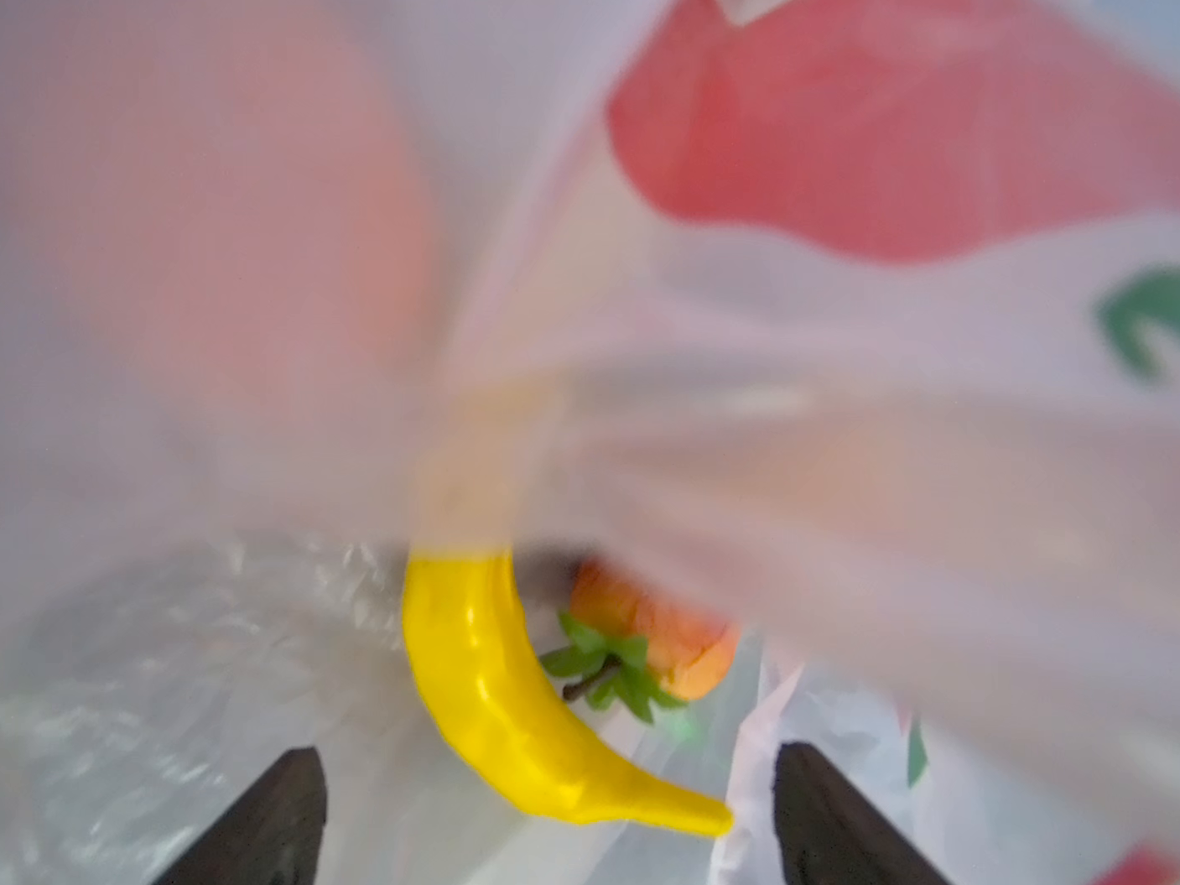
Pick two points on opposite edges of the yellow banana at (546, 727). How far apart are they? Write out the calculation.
Actual size ≈ 8.8 cm
Opposite edges: (408, 566), (625, 818)
Size in pixels = √((625 - 408)² + (818 - 566)²) = 333 px
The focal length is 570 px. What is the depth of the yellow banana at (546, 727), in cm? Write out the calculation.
Depth = focal length × actual size / size in pixels = 570 × 8.8 / 333 = 15.1 cm
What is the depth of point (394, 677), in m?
0.168
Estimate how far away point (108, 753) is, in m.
0.127
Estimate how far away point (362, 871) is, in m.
0.187
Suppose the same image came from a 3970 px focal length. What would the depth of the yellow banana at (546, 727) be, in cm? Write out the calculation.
Depth = focal length × actual size / size in pixels = 3970 × 8.8 / 333 = 104.9 cm
